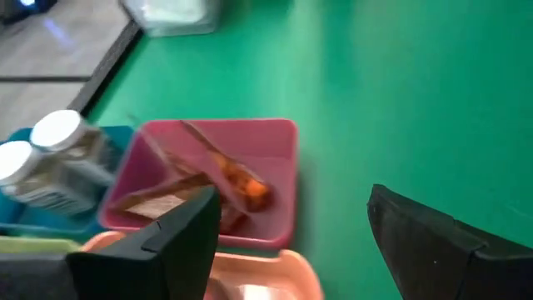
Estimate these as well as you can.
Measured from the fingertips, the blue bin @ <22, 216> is 41.1 cm away.
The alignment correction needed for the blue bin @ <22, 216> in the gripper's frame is 33.1 cm to the left and 14.1 cm down.
